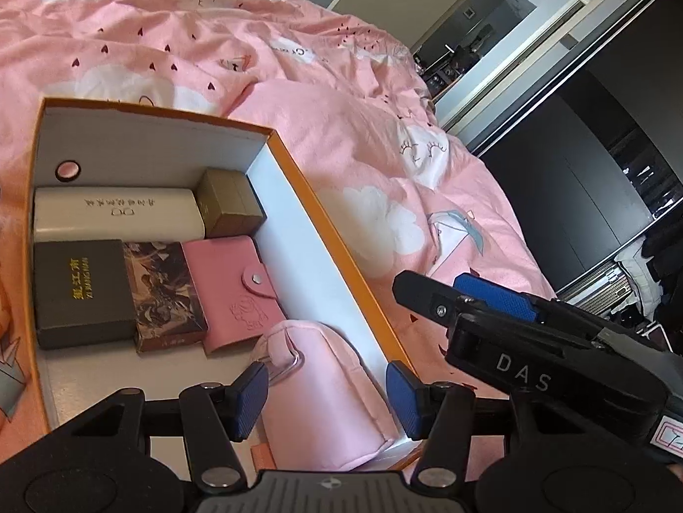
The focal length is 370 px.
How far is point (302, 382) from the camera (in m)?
0.247
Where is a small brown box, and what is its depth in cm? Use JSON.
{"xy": [230, 204], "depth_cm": 31.7}
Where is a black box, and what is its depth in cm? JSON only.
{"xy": [81, 292], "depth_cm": 21.3}
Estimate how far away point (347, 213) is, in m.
0.399
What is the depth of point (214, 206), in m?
0.312
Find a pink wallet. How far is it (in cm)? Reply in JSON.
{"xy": [235, 297], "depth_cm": 30.8}
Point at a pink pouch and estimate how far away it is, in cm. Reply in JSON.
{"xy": [329, 386], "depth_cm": 23.9}
